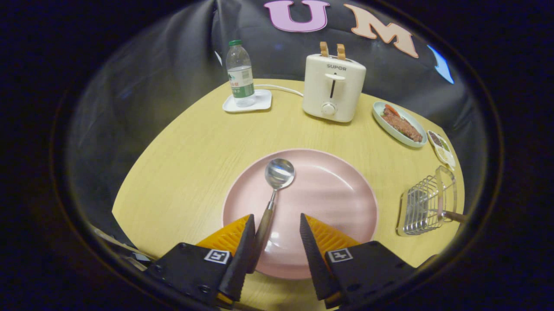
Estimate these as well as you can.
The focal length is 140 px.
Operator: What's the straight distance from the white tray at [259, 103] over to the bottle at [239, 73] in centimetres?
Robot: 13
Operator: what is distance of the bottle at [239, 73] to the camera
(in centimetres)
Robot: 29
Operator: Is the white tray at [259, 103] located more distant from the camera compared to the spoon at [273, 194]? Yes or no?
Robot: yes
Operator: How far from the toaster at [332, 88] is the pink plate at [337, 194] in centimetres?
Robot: 24
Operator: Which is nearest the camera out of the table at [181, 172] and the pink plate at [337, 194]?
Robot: pink plate
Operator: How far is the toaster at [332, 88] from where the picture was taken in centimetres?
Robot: 24
